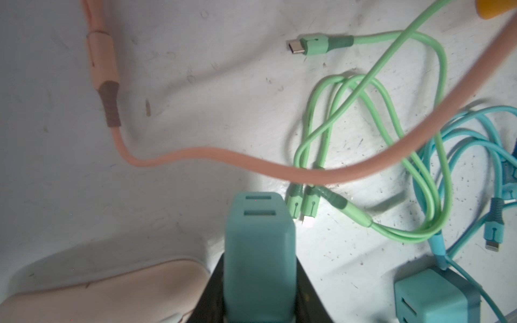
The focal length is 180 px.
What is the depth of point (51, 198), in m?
0.099
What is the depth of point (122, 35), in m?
0.093
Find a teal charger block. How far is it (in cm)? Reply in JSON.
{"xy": [259, 283], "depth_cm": 6.2}
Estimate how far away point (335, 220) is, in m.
0.129
